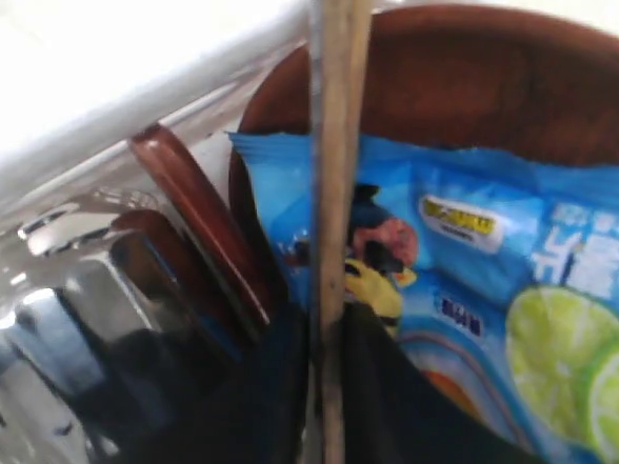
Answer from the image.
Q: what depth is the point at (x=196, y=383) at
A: That's 11.9 cm.
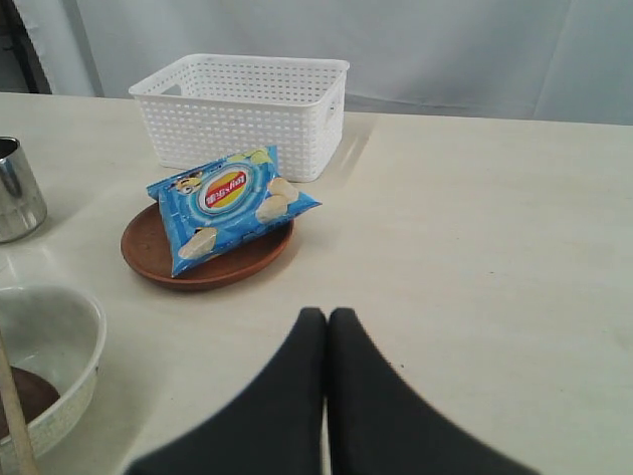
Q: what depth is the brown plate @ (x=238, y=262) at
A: That's 41.8 cm.
